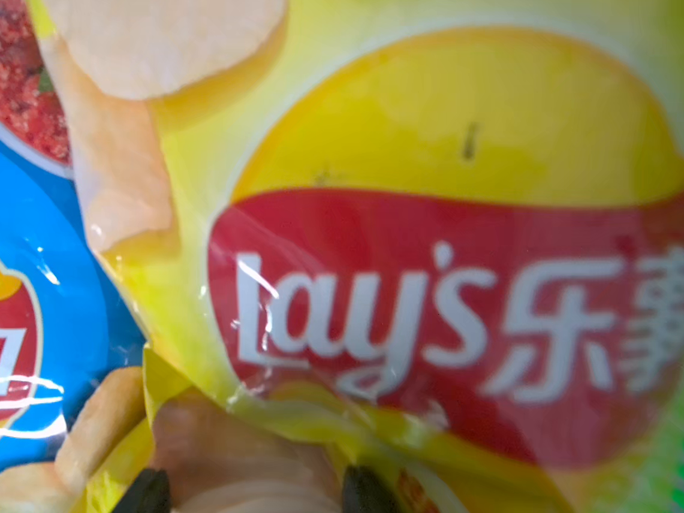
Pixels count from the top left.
depth of point column 443, row 30:
6.2 cm
viewer distance to point column 359, row 184:
6.7 cm
depth to point column 321, row 56:
6.1 cm
